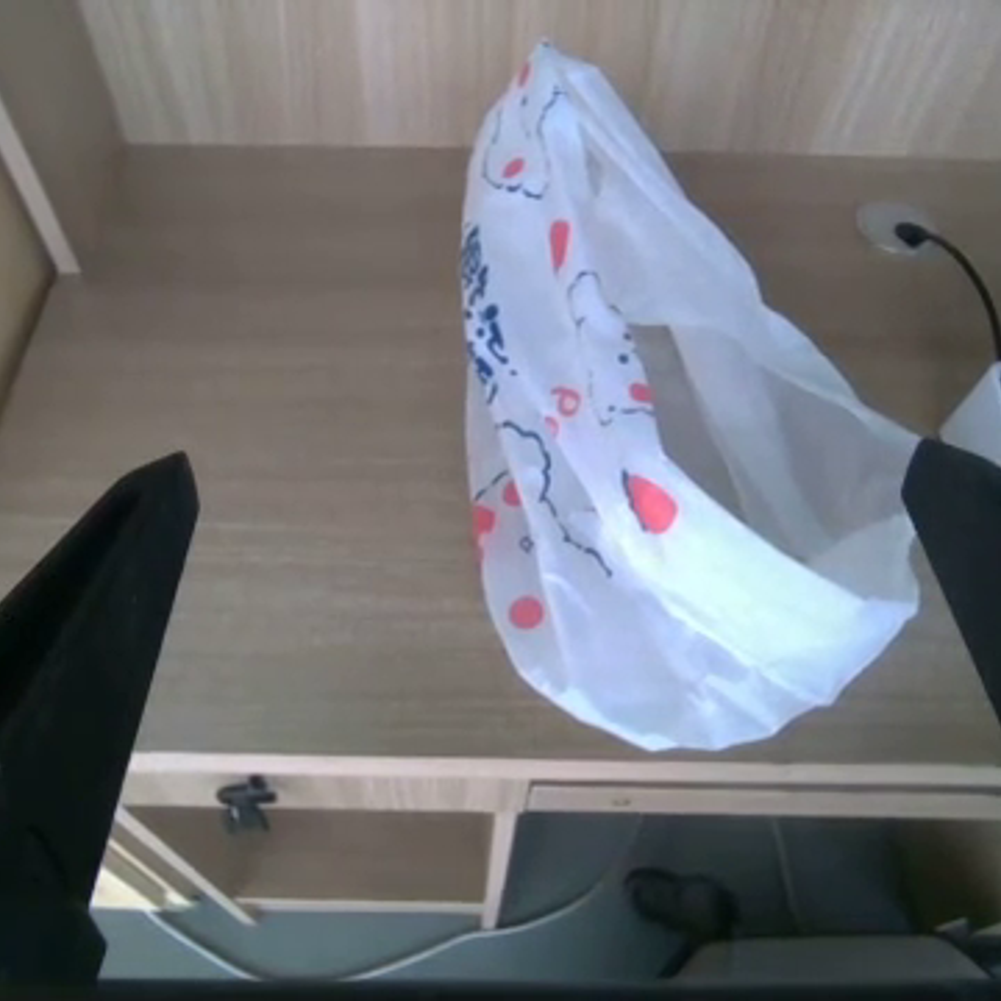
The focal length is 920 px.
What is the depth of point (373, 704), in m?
0.457
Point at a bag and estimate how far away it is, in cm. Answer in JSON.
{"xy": [699, 635], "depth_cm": 40.9}
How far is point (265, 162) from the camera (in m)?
0.695
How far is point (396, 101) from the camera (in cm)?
66.8
